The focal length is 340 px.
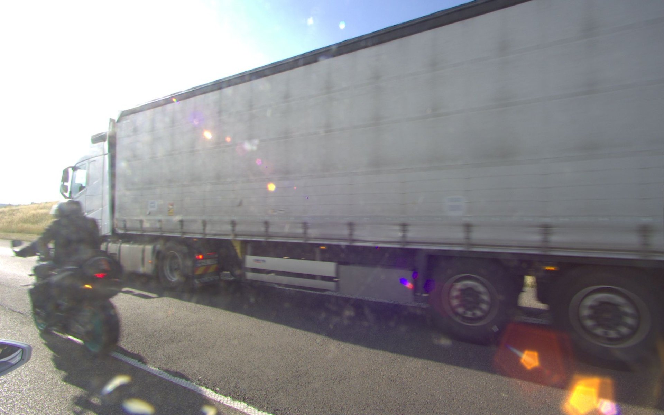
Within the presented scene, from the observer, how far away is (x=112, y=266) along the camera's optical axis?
10.7 feet

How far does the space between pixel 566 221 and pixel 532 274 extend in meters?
0.74

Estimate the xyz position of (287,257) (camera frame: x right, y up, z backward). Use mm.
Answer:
(-800, -759, -6093)

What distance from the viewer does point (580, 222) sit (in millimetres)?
3427

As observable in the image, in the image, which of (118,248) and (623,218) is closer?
(623,218)

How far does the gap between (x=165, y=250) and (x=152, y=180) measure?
4.85 feet

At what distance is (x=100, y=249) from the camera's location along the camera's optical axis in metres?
3.49

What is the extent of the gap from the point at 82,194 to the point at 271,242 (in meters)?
6.45

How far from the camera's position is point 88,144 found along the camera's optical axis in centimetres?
928

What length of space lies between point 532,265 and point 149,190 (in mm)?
7211

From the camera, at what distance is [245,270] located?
699 cm

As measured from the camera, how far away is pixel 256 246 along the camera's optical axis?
6.38m

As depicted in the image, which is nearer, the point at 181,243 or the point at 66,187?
the point at 181,243

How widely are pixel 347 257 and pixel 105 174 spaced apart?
23.0ft

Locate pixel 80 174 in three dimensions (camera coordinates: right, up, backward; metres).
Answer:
(-7.00, 1.05, -9.42)

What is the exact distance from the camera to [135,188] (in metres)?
7.61

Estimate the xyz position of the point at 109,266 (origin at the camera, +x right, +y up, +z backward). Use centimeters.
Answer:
(-214, -49, -327)

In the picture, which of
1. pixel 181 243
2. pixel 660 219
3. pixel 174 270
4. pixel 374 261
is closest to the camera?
pixel 660 219

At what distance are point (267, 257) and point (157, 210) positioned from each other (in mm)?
2824

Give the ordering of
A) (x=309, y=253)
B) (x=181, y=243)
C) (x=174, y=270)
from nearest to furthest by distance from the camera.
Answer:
(x=309, y=253) < (x=174, y=270) < (x=181, y=243)

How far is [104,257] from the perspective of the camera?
335 centimetres

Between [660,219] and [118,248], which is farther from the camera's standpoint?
[118,248]

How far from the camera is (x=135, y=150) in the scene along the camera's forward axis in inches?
304
